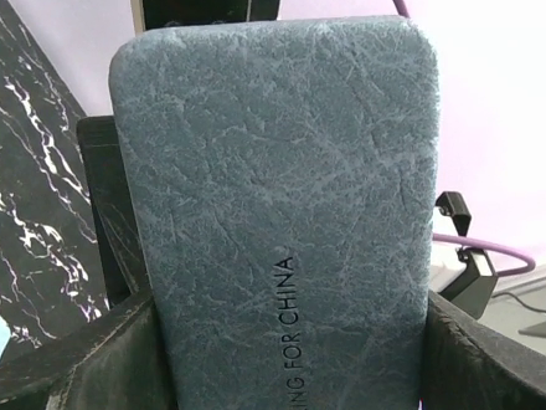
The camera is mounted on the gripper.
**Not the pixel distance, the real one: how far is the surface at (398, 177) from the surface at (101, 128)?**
12 centimetres

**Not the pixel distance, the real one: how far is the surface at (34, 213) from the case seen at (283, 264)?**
49 centimetres

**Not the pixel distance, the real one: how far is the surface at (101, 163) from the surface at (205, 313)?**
9 centimetres

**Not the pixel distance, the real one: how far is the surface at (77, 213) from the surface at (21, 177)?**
8 centimetres

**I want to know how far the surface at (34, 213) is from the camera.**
53 centimetres

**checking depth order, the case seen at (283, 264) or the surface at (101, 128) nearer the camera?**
the case seen at (283, 264)

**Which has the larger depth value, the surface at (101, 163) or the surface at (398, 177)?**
the surface at (101, 163)

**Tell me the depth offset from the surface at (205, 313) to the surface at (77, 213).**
48 centimetres

